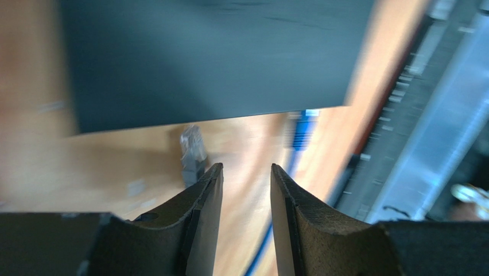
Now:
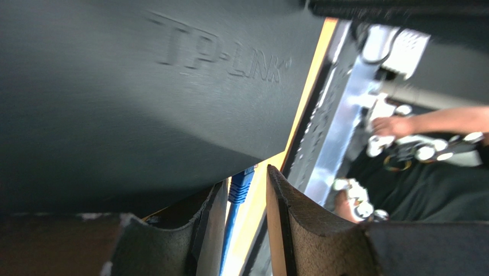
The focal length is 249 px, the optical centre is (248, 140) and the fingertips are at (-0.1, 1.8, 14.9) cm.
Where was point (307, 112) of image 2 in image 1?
[397, 79]
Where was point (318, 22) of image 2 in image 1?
out of view
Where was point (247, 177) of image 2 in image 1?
[304, 123]
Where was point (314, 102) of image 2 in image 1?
[404, 66]
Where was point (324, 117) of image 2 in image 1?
[424, 87]
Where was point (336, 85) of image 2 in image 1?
[443, 48]
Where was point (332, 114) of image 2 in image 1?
[435, 84]
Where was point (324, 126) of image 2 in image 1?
[427, 99]
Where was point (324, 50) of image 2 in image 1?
[420, 4]
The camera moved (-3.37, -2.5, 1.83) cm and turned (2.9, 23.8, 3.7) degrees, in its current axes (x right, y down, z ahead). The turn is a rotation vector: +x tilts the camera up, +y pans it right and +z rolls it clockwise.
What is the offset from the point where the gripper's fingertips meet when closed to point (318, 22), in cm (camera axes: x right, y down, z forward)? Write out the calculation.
In image 1: out of view, so can't triangulate
Estimated depth ~ 13.8 cm
Right of the camera = (x - centre x) * depth / focal length = (318 - 248) * 13.8 / 249 = 3.9 cm
Down from the camera = (y - centre y) * depth / focal length = (22 - 140) * 13.8 / 249 = -6.5 cm
Offset = (right, down, depth) - fingertips = (3.9, -6.5, 13.8) - (-0.1, 1.8, 14.9) = (4.0, -8.3, -1.1) cm
Is that point where the fingertips would close? no
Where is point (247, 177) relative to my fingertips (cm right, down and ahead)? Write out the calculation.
In image 1: (304, 123)
Lens distortion: small
With the camera's turn undone = (304, 123) rotated by (-2.9, -23.8, -3.7) degrees = (198, 136)
Shift in x = 198 - 247 = -49 px
Pixels from centre = 198 - 248 = -50 px
Depth = (focal length * move right - pixels from centre * move ahead) / shift = (249 * (-3.37) - (-50) * 1.83) / (-49) = (-839.13 - (-91.5)) / (-49) = -747.63 / (-49) = 15.3 cm
Right of the camera = (x - centre x) * depth / focal length = (247 - 248) * 15.3 / 249 = -0.1 cm
Down from the camera = (y - centre y) * depth / focal length = (177 - 140) * 15.3 / 249 = 2.3 cm
Offset = (right, down, depth) - fingertips = (-0.1, 2.3, 15.3) - (-0.1, 1.8, 14.9) = (0.0, 0.5, 0.4) cm
Is that point where the fingertips would close? yes
